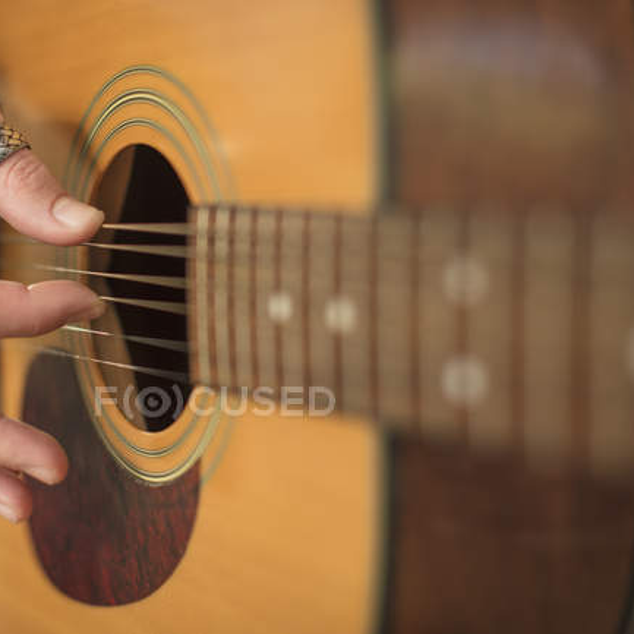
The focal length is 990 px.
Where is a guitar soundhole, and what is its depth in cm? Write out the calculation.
Position in the image: (166, 330)
Endpoints: (136, 145), (151, 429)
Size in pixels = √((151 - 136)² + (429 - 145)²) = 284 px
Physical size ≈ 9.3 cm
Depth = focal length × physical size / size in pixels = 990 × 9.3 / 284 = 32.4 cm
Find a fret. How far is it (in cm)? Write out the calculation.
Position in the image: (614, 346)
Endpoints: (608, 472), (614, 226)
Size in pixels = √((614 - 608)² + (472 - 226)²) = 246 px
Physical size ≈ 5.2 cm
Depth = focal length × physical size / size in pixels = 990 × 5.2 / 246 = 20.9 cm
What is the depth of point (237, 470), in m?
0.282
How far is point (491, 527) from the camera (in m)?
0.241
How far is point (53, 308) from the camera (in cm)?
29.6
